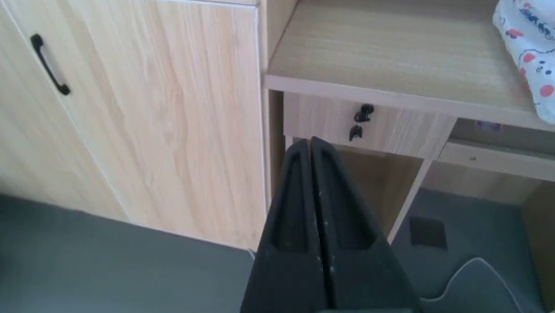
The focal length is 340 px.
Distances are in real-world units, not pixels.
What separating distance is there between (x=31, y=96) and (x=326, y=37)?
64.5 centimetres

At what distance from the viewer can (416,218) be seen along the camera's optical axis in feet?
3.962

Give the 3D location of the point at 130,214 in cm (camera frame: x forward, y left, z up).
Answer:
(103.7, 45.2, -17.9)

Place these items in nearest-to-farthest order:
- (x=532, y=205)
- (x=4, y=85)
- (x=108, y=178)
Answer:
(x=4, y=85) → (x=108, y=178) → (x=532, y=205)

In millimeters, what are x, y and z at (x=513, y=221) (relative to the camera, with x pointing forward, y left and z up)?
(1198, -839, -231)

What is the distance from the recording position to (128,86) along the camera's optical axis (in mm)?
663

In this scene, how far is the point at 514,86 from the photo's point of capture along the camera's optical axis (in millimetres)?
570

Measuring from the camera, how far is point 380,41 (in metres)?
0.656

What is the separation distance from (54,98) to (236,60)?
44.1 cm

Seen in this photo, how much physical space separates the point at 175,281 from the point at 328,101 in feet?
2.514

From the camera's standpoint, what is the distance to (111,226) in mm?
1153

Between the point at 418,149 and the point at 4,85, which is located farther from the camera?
the point at 4,85

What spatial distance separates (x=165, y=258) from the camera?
1.086 m

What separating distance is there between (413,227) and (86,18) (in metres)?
1.113

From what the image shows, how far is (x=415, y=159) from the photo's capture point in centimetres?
74.9

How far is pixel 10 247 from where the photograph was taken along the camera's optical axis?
1104mm

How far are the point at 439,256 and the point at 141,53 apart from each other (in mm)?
1060

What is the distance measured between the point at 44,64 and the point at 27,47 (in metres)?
0.051

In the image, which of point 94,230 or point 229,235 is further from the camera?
point 94,230

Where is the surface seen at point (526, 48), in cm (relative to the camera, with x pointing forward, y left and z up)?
(56.1, -40.7, 17.6)

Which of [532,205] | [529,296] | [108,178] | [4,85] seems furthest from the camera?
[532,205]

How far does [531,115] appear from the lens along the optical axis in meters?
0.532

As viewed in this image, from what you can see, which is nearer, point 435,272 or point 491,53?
point 491,53
